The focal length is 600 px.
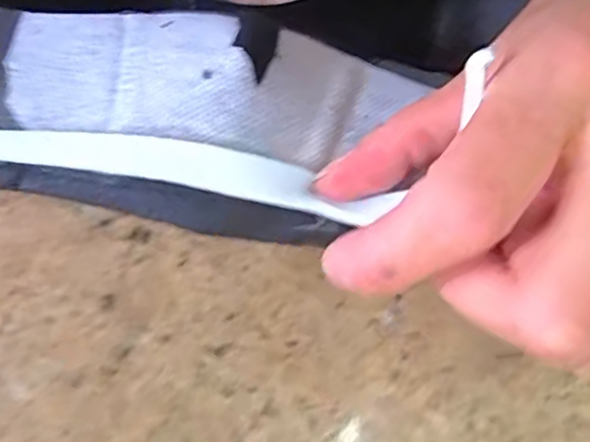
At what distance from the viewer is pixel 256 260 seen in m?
0.178

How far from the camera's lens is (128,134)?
0.170 metres

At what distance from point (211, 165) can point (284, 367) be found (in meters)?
0.058

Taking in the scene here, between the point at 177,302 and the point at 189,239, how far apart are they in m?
0.019

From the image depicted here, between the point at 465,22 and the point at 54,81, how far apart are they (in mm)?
198

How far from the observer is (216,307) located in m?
0.172

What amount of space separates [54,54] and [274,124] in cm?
7.9

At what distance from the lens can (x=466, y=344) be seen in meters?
0.178

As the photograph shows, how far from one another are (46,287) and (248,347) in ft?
0.195

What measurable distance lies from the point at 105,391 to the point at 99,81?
0.091m

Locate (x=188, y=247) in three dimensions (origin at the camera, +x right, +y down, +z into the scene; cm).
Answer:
(-3.2, 0.7, 17.6)

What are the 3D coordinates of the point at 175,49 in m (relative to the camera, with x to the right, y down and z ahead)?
(-0.038, -0.054, 0.177)

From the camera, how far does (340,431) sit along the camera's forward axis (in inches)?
6.51

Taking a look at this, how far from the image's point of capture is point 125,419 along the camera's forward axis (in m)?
0.159

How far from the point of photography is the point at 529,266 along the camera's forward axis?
0.127 meters

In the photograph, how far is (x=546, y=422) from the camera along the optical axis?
6.82 inches

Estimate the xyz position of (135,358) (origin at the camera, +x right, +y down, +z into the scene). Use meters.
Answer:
(-0.044, 0.036, 0.165)

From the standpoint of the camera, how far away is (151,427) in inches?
6.27
